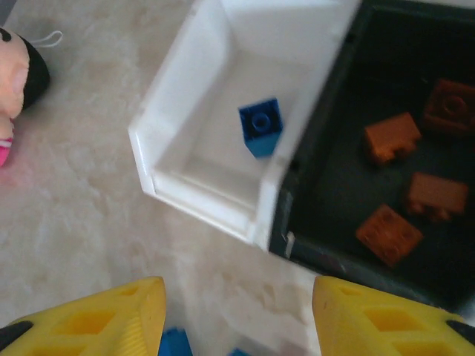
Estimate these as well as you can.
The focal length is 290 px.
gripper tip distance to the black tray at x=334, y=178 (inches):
7
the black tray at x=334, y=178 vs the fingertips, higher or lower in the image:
higher
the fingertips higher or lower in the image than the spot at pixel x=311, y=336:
higher
